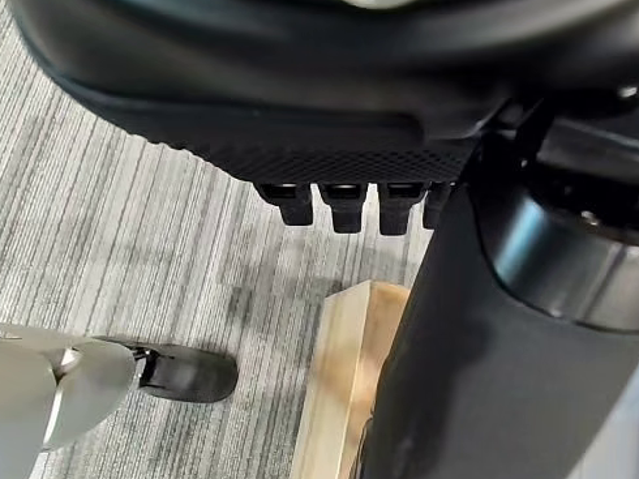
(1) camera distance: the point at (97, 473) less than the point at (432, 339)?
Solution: No.
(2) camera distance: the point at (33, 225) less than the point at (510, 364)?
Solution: No.
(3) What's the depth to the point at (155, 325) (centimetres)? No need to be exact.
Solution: About 56 centimeters.
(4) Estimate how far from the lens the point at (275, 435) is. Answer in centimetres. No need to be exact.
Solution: About 55 centimeters.
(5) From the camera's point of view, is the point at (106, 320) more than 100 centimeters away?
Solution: No.
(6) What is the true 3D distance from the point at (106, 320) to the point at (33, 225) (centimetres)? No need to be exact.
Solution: About 15 centimeters.
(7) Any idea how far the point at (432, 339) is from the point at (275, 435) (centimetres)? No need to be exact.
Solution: About 55 centimeters.
